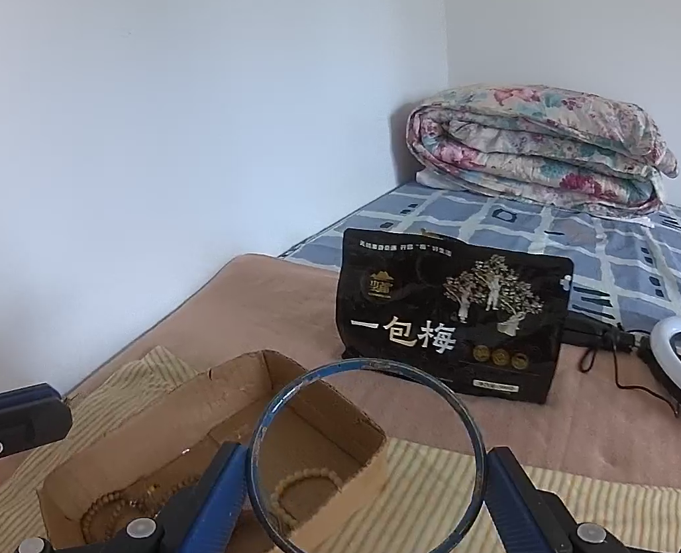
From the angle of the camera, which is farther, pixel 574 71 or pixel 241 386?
pixel 574 71

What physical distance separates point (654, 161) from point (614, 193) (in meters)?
0.15

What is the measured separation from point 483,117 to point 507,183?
19.2 centimetres

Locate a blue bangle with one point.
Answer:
(367,469)

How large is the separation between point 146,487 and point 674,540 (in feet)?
1.54

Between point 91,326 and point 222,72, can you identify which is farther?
point 222,72

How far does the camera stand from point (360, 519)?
276 millimetres

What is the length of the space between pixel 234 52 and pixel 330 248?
0.41m

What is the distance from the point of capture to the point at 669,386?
1.113 feet

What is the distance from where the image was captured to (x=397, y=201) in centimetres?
106.1

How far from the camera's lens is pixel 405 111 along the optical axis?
3.805 feet

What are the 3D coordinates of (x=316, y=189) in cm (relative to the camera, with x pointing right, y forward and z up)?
(-5.3, 87.0, 19.0)

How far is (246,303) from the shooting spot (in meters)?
0.59

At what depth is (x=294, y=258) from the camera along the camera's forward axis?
766 mm

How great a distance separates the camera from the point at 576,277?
63.7 centimetres

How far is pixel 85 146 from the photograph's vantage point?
427 mm

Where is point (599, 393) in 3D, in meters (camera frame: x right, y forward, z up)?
(0.286, 0.371, -0.119)
